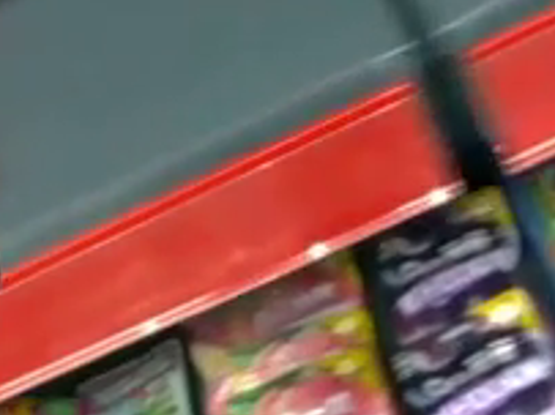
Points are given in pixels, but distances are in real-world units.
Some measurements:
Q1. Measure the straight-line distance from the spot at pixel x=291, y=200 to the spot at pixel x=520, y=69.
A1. 7.6 centimetres

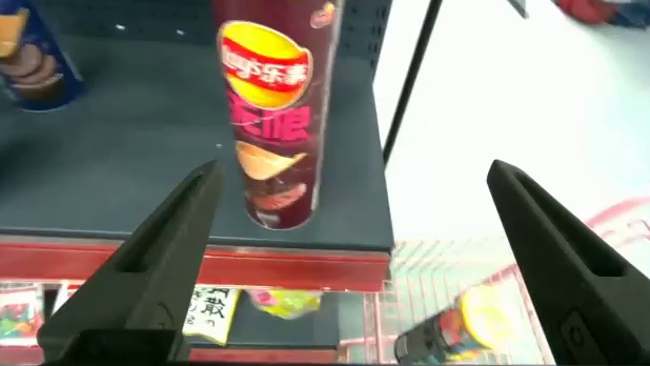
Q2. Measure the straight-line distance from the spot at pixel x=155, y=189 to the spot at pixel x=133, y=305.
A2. 27.3 centimetres

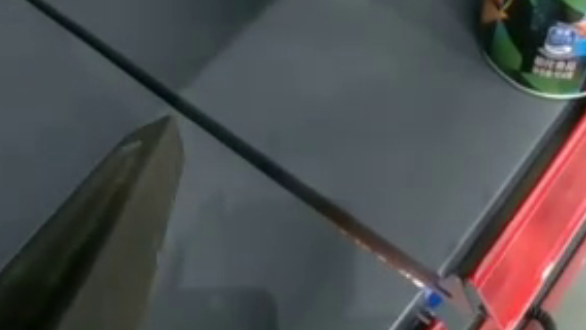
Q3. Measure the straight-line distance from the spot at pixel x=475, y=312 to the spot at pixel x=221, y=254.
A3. 9.9 centimetres

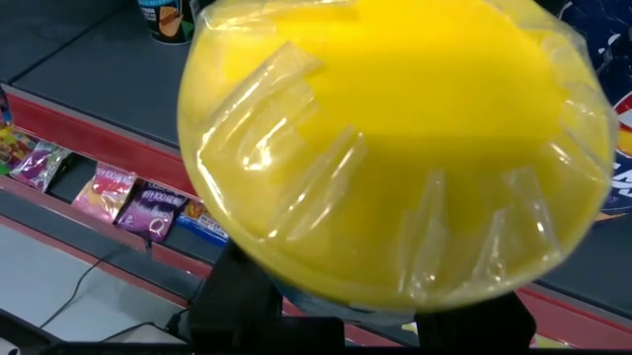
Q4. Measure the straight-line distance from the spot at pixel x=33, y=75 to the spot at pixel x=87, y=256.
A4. 91.3 centimetres

